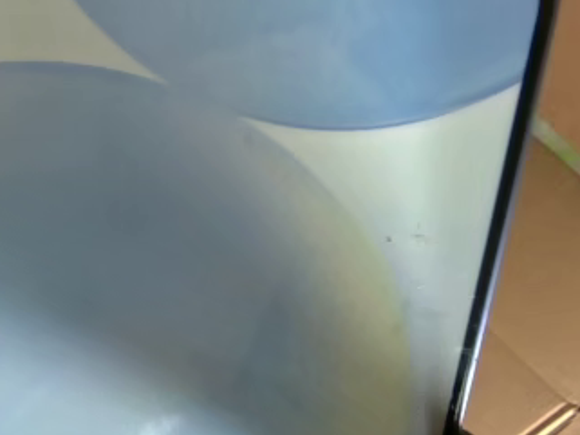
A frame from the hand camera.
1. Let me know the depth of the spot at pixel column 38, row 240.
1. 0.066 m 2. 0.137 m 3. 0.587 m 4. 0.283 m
1.
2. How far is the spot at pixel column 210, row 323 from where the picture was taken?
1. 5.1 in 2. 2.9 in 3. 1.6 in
2.
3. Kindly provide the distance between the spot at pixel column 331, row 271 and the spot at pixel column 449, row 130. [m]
0.020 m
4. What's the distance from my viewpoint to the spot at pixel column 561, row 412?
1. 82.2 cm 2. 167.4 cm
1.
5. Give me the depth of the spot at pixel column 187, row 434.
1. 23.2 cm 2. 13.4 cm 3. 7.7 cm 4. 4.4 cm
3.
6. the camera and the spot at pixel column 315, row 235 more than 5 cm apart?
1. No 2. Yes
2.
